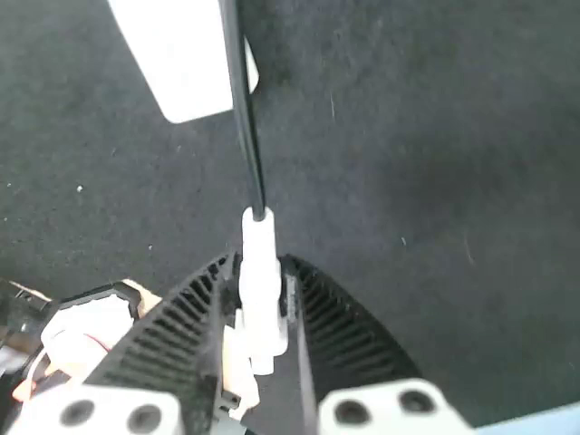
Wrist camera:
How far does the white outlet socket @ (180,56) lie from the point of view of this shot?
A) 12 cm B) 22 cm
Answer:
A) 12 cm
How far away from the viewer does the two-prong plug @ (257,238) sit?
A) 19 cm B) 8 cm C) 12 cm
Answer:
C) 12 cm
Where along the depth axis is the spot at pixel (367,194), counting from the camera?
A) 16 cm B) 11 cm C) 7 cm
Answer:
A) 16 cm
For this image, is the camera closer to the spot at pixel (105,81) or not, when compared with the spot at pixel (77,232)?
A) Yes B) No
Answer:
A) Yes
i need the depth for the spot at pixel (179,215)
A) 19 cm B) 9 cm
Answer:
A) 19 cm
